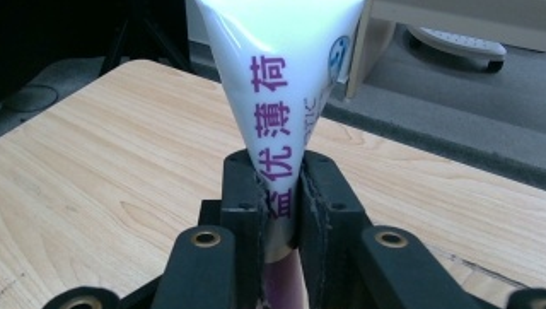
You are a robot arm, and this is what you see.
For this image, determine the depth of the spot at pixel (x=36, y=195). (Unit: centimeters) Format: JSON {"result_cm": 27.9}
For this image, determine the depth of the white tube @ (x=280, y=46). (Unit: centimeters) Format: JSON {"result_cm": 8.3}
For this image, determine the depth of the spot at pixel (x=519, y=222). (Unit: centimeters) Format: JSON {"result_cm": 28.3}
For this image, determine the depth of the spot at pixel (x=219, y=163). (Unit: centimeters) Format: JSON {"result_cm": 31.6}
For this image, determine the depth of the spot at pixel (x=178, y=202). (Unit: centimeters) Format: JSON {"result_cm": 28.2}
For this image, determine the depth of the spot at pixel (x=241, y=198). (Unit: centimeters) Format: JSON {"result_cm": 8.0}
